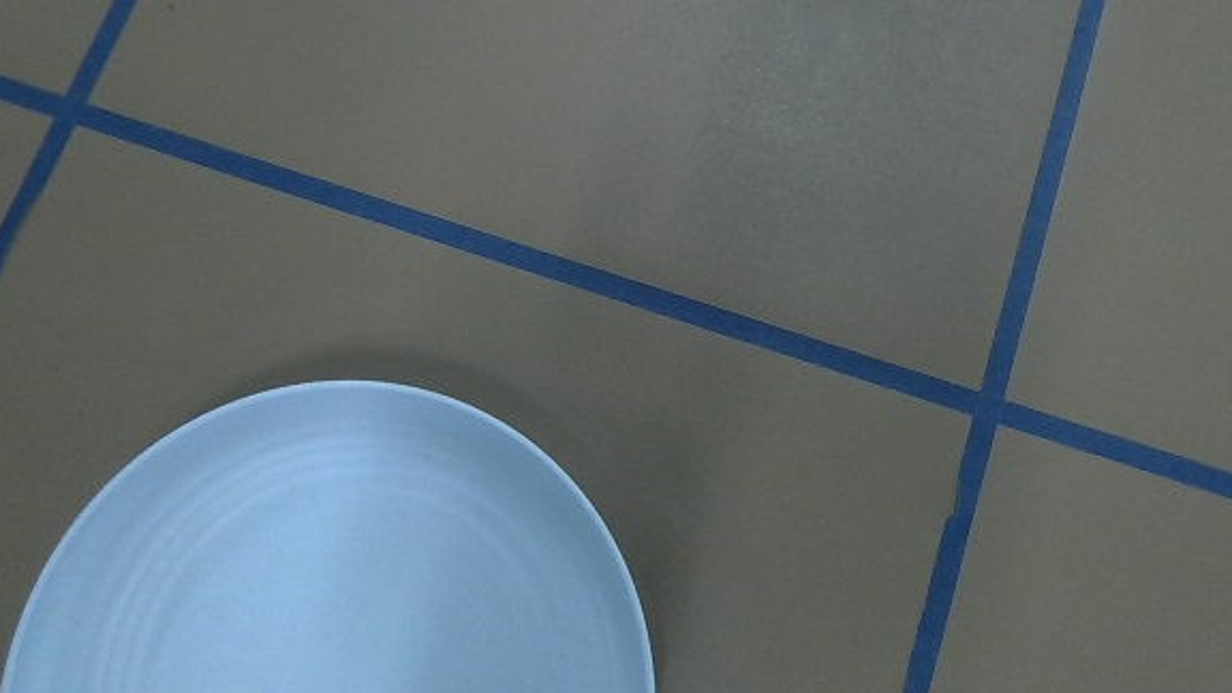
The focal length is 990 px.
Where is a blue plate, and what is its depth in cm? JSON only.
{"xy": [313, 599], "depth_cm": 37.3}
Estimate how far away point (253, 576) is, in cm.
37.2
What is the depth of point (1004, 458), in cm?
39.4
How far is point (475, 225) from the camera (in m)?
0.41
